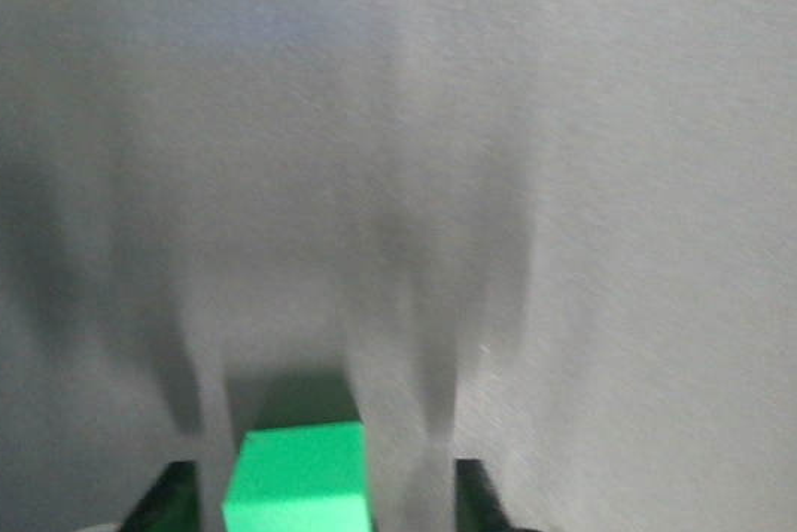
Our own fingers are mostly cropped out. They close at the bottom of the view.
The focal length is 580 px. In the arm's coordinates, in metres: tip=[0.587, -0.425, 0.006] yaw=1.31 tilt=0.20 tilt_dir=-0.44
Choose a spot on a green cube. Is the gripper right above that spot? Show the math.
Green cube: pixel (303, 517)
Where the gripper would land: (327, 509)
Gap right in the image ≈ -0.002 m
Gap up in the image ≈ 0.022 m
Image right, in the arm's axes = (cos(yaw), sin(yaw)) = (cos(1.31), sin(1.31)) = (0.258, 0.966)
Image up, in the arm's axes = (-sin(yaw), cos(yaw)) = (-0.966, 0.258)
Move = gap right * image right + gap up * image up = -0.002 * (0.258, 0.966) + 0.022 * (-0.966, 0.258) = (-0.022, 0.004) m
Target = tip + move = (0.587, -0.425) + (-0.022, 0.004) = (0.565, -0.421) m
Length of the move = sqrt((-0.022)^2 + 0.004^2) = 0.022 m
Lined up (within 0.02 m)? 0.022 >= 0.02, so no
